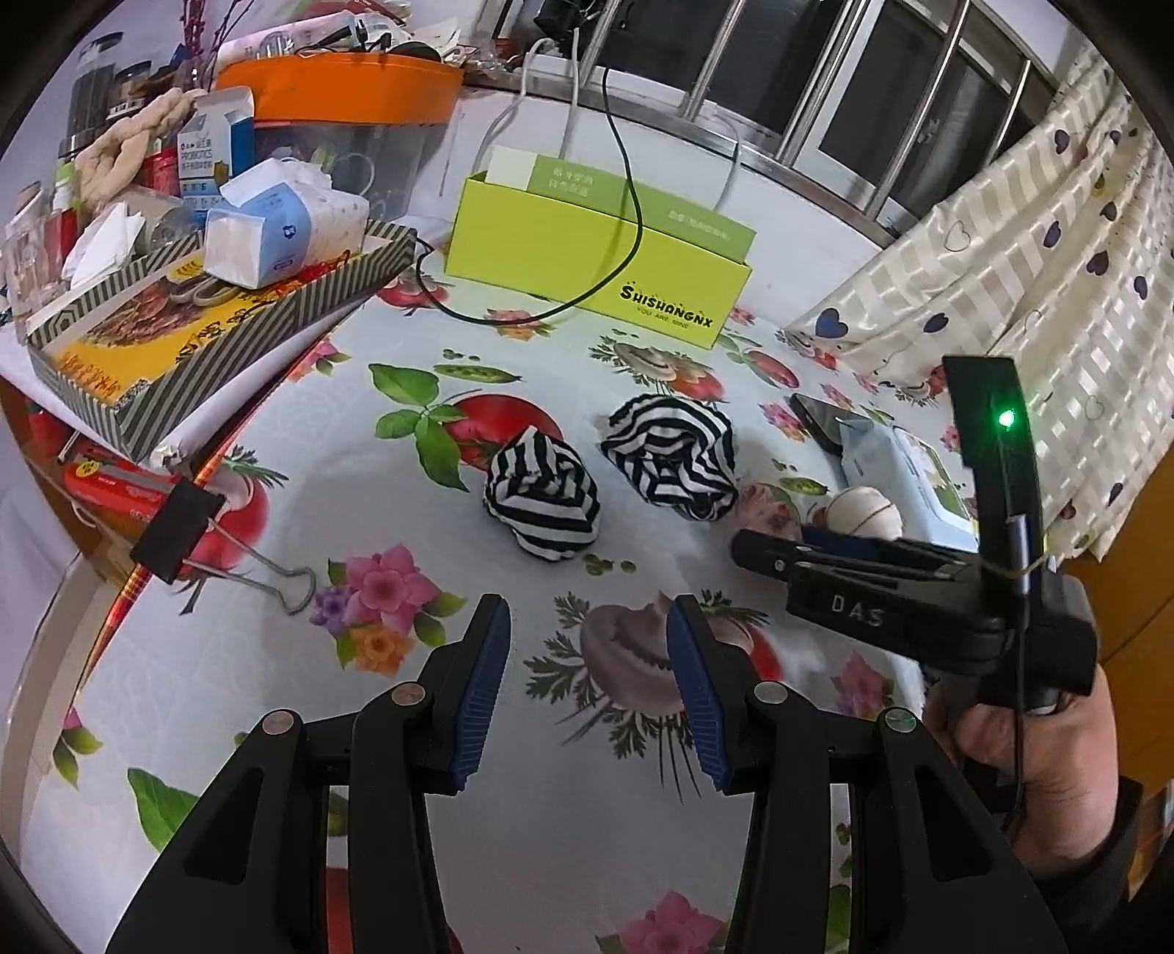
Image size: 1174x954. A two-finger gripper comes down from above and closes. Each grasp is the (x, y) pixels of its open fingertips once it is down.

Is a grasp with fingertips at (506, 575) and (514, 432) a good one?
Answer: Yes

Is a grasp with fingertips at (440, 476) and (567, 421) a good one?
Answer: No

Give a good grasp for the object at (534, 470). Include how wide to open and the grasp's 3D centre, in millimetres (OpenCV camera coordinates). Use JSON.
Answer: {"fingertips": [[470, 542], [597, 464]], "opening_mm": 85, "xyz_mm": [-20, 3, 209]}

